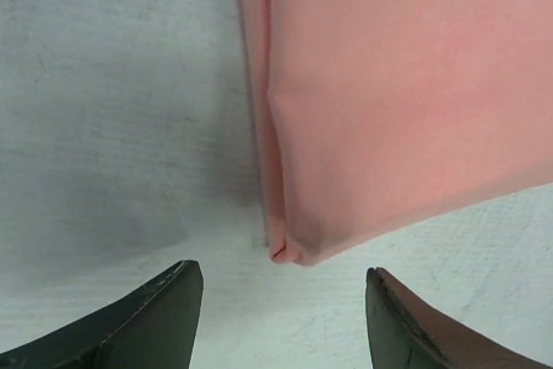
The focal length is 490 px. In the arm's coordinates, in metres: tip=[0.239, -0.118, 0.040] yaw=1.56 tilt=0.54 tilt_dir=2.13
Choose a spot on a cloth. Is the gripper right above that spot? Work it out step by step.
Cloth: at (443, 66)
Spot straight below the gripper: (246, 226)
Error right in the picture ≈ 0.066 m
Error up in the picture ≈ 0.051 m
Picture right, in the arm's axes = (cos(yaw), sin(yaw)) = (cos(1.56), sin(1.56)) = (0.011, 1.000)
Picture up, in the arm's axes = (-sin(yaw), cos(yaw)) = (-1.000, 0.011)
Move = error right × picture right + error up × picture up = 0.066 × (0.011, 1.000) + 0.051 × (-1.000, 0.011) = (-0.050, 0.067) m
New position = tip + move = (0.239, -0.118) + (-0.050, 0.067) = (0.189, -0.051) m
Distance to move = √((-0.050)² + 0.067²) = 0.084 m
Lined up (within 0.02 m)? 0.084 ≥ 0.02, so no
